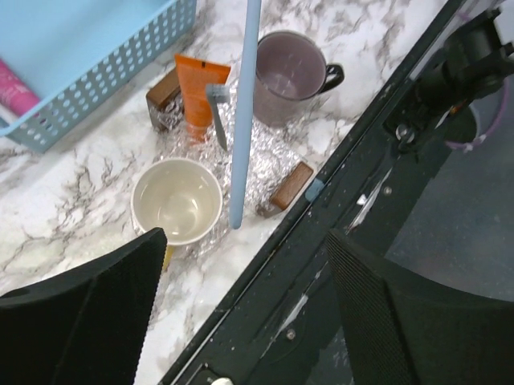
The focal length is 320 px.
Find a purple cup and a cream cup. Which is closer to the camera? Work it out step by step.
Purple cup: pixel (293, 72), depth ≈ 42.3 cm
Cream cup: pixel (177, 196), depth ≈ 37.2 cm
Compare the depths: 37.2 < 42.3
Closer: cream cup
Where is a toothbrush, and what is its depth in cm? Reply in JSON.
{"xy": [246, 78], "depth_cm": 15.3}
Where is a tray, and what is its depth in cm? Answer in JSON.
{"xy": [75, 50], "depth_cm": 39.5}
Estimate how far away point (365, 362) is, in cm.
9.7
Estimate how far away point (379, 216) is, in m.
0.444
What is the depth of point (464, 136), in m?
0.509
